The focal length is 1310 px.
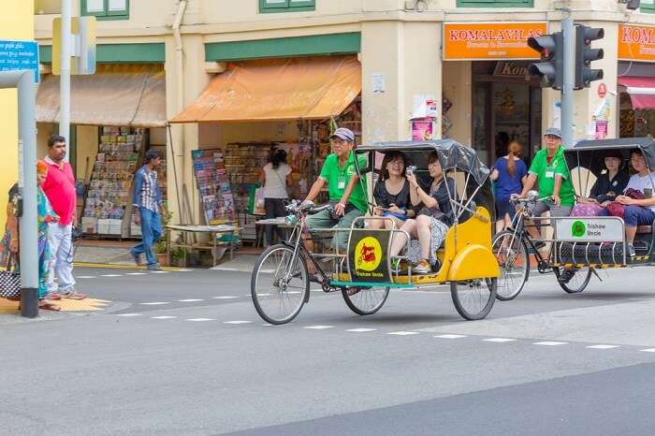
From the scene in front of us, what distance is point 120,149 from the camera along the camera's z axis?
26.0 metres

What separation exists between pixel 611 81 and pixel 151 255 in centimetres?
828

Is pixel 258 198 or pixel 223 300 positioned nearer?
pixel 223 300

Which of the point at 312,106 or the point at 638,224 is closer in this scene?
the point at 638,224

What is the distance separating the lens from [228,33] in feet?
76.1

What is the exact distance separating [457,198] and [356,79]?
8651mm

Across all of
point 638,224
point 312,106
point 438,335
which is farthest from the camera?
point 312,106

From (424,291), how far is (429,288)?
248 mm

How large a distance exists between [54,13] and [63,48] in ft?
30.5

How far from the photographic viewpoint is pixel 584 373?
9.66 m

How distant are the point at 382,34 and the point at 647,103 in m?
5.08

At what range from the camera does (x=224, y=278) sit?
1959cm

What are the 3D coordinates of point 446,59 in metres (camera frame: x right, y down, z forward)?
(1.95, -2.59, 21.47)

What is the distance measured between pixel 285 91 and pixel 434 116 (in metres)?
2.57

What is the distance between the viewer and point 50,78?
25.8 m

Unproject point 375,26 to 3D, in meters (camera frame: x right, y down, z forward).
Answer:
(0.78, -3.10, 21.25)

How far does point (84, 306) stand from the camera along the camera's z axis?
1495 cm

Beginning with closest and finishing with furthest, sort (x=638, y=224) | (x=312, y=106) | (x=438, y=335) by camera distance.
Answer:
(x=438, y=335)
(x=638, y=224)
(x=312, y=106)

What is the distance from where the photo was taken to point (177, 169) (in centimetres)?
2383

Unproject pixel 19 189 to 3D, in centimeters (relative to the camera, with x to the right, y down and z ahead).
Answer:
(-320, -30, 1362)

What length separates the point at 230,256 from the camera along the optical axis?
22.7 metres

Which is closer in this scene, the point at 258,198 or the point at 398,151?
the point at 398,151

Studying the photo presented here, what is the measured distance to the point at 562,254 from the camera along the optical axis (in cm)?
1499
